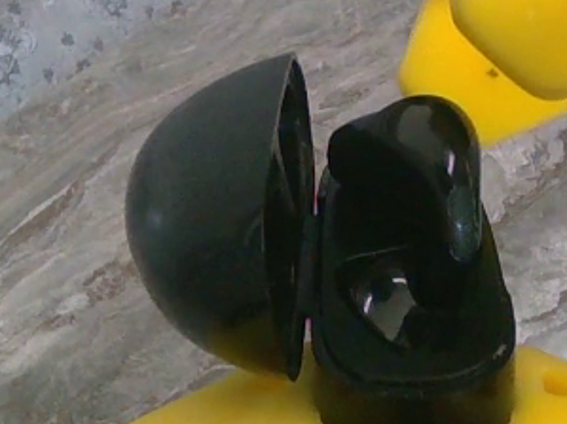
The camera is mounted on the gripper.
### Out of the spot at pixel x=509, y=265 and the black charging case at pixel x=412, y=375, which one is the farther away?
the spot at pixel x=509, y=265

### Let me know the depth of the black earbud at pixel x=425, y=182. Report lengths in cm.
7.4 cm

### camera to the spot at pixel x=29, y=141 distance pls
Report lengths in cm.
57.0 cm

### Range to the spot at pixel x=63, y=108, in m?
0.596 m

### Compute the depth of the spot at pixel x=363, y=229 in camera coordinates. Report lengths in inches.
3.2 in

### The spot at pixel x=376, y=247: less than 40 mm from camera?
nope

